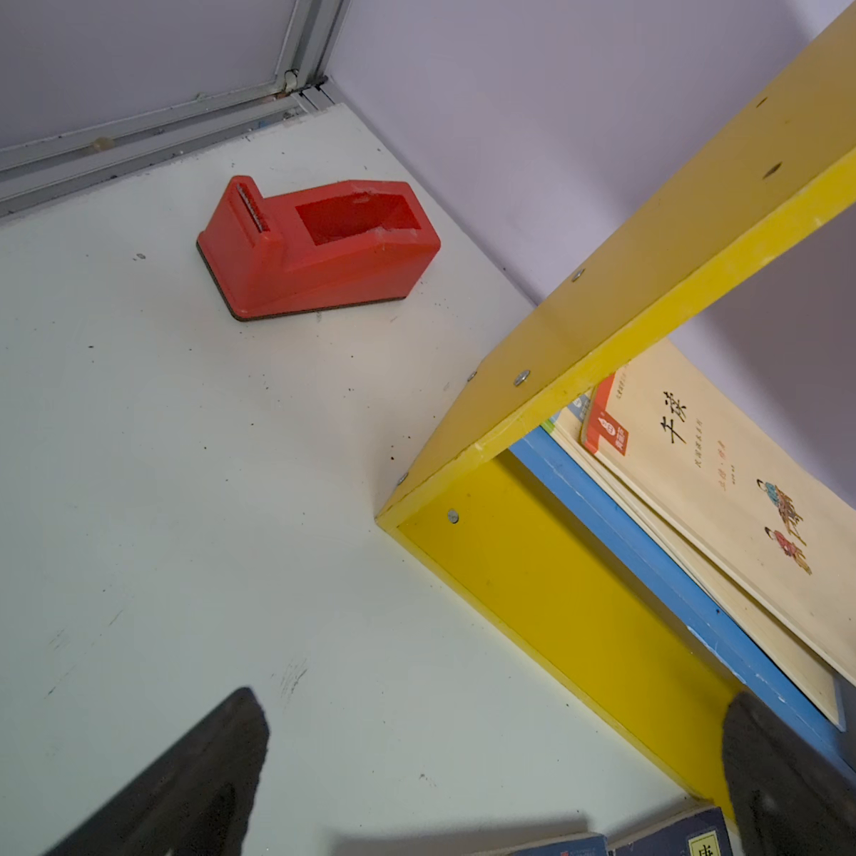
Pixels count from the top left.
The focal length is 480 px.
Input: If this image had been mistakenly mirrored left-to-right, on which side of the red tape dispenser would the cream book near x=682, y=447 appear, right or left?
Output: left
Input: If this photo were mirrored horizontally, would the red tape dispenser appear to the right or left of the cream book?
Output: right
